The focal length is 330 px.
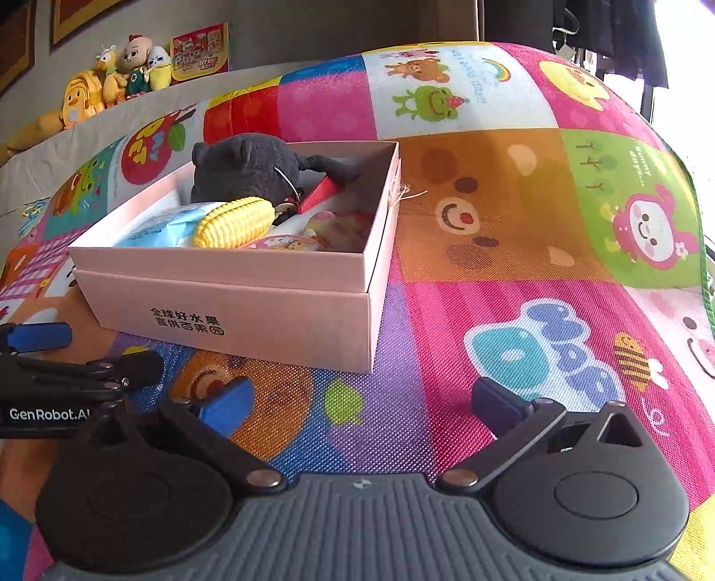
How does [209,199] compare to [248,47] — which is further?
[248,47]

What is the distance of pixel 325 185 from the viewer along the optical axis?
26.5 cm

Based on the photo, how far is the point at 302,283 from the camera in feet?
0.45

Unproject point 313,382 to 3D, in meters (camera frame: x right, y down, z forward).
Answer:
(-0.025, 0.041, 0.163)

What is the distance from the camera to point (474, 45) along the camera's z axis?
1.164 feet

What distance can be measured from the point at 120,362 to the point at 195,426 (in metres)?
0.10

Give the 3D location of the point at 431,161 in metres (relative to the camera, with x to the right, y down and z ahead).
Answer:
(0.071, -0.142, 0.313)

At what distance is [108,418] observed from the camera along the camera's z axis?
0.07m

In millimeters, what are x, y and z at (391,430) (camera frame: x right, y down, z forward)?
(13, 58, 142)

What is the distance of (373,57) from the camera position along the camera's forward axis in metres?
0.34

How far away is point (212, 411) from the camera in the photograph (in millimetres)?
92

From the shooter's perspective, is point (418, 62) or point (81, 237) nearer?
point (81, 237)

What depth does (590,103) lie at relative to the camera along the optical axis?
29.6 centimetres

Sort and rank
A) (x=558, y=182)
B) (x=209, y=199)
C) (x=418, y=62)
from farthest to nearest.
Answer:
(x=418, y=62), (x=558, y=182), (x=209, y=199)

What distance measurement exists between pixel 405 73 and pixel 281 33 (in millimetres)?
924

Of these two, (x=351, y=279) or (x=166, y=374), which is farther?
(x=166, y=374)

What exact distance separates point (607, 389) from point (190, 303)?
234mm

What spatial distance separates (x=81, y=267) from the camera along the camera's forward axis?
0.16 m

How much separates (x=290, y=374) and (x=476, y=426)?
9.6 centimetres

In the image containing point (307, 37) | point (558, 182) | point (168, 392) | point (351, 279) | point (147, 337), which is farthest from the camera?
point (307, 37)

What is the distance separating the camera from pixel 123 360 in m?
0.14

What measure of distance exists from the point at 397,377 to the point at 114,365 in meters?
0.14

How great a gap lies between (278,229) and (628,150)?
0.40 m
